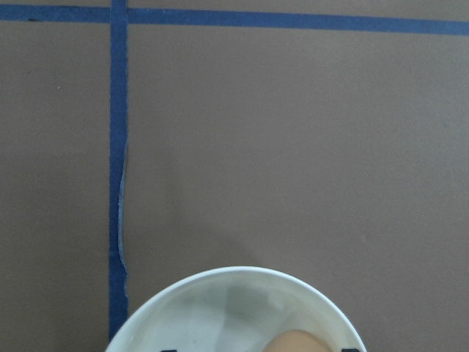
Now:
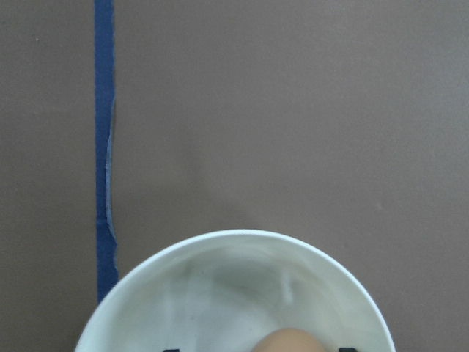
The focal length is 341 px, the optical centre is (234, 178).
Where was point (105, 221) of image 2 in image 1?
[117, 252]
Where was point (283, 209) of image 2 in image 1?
[277, 241]
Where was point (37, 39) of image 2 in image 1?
[58, 87]
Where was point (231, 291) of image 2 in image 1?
[230, 317]
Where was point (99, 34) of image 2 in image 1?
[114, 83]
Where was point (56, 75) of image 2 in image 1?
[74, 120]
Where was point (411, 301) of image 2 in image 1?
[392, 325]
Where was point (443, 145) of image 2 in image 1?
[421, 184]
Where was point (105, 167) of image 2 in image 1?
[118, 203]
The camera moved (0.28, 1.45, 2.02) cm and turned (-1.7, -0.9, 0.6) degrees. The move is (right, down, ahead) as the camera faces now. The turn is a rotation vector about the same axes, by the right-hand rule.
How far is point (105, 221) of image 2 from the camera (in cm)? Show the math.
Same point in image 1: (117, 252)
Lens distortion: small
With the camera's turn undone = (117, 252) rotated by (1.7, 0.9, -0.6) degrees = (124, 242)
Shift in y = 242 - 221 = 21 px
Pixels from centre = 242 - 178 = 64 px
Depth = (focal length * move down - pixels from centre * move ahead) / shift = (341 * 1.45 - 64 * 2.02) / 21 = (494.45 - 129.28) / 21 = 365.17 / 21 = 17.4 cm
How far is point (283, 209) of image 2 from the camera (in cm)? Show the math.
Same point in image 1: (277, 241)
Lens distortion: small
With the camera's turn undone = (277, 241) rotated by (1.7, 0.9, -0.6) degrees = (283, 230)
Shift in y = 230 - 209 = 21 px
Pixels from centre = 230 - 178 = 52 px
Depth = (focal length * move down - pixels from centre * move ahead) / shift = (341 * 1.45 - 52 * 2.02) / 21 = (494.45 - 105.04) / 21 = 389.41 / 21 = 18.5 cm
